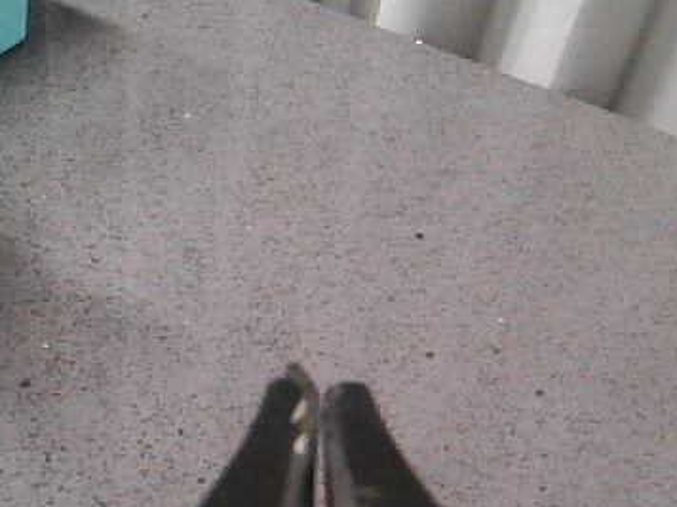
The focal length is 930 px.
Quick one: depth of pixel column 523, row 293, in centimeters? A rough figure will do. Around 54 centimeters.
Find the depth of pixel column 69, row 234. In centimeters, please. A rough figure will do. Around 52 centimeters.
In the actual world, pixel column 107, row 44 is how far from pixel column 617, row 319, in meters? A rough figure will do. Around 0.39 meters.
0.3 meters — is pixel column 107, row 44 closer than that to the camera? Nope.
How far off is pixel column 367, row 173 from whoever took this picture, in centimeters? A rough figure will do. Around 59 centimeters.
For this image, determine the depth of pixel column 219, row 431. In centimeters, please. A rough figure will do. Around 45 centimeters.
